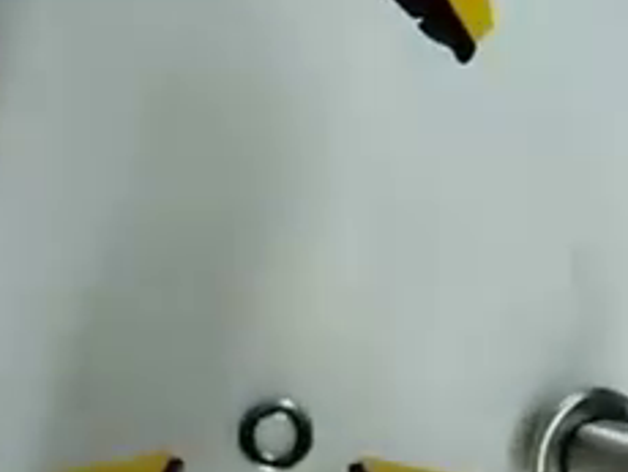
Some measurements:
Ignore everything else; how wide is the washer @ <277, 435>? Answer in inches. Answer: approximately 0.8 in
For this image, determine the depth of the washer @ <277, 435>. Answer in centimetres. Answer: approximately 14.3 cm
